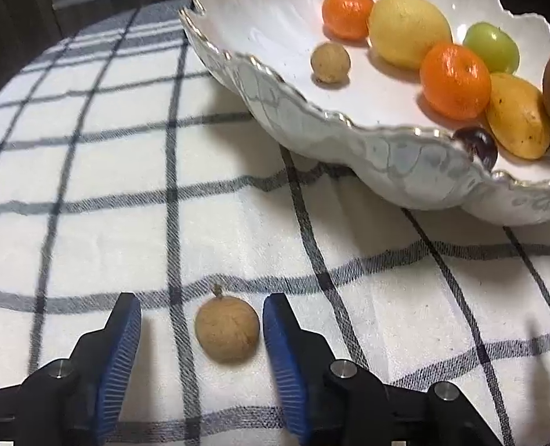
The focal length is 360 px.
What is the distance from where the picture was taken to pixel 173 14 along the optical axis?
0.304 meters

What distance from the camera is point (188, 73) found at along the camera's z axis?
23.2 cm

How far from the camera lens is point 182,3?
324 mm

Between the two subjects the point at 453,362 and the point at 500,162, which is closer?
the point at 453,362

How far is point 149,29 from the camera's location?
28.4 cm

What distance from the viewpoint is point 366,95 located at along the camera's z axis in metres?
0.210

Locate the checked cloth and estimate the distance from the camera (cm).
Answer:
[101, 177], 17.0 cm

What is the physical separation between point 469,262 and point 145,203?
158 millimetres

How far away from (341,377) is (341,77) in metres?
0.181

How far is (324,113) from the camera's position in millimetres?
112

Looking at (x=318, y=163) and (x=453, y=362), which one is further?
(x=318, y=163)

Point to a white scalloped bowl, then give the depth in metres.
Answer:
(264, 9), 0.228 metres

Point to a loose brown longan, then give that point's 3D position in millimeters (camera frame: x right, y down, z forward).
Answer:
[226, 331], at (-15, 35, 112)

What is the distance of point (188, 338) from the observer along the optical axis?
12.5 cm

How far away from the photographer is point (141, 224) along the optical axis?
0.154 metres

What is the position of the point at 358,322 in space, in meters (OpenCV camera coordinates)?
(0.034, 0.038, 0.134)

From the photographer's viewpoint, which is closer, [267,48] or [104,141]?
[104,141]

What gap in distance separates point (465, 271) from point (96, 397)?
0.505 ft

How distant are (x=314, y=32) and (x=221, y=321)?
0.233 m

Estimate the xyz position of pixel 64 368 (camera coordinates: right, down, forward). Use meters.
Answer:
(-0.047, 0.035, 0.068)
